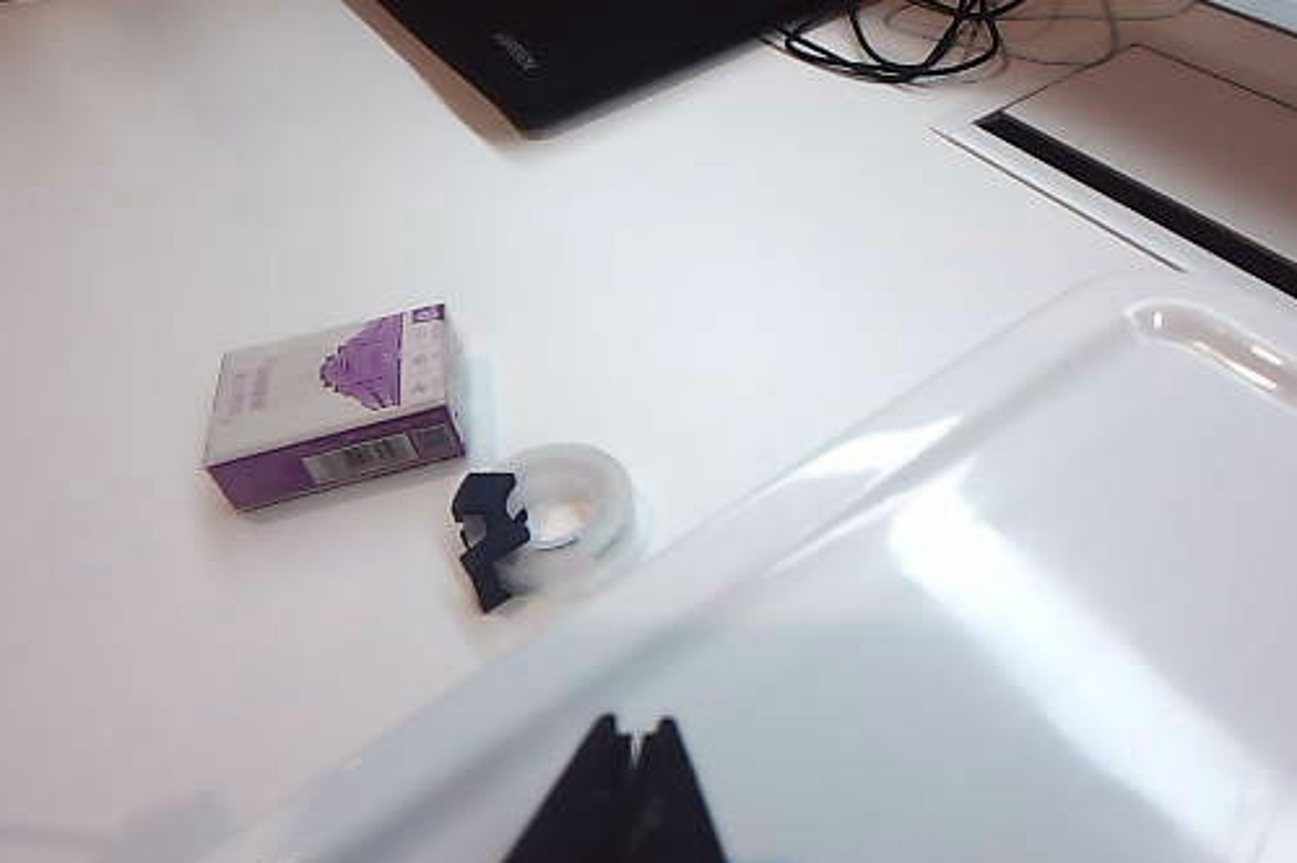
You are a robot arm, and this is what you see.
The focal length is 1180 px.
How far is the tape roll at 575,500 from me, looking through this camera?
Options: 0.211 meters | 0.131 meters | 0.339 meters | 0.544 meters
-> 0.339 meters
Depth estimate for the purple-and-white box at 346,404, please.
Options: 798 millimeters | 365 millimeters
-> 365 millimeters
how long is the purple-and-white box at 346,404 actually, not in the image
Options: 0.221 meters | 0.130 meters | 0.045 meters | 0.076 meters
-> 0.076 meters
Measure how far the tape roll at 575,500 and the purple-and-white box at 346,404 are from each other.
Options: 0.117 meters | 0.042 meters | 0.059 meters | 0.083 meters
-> 0.083 meters
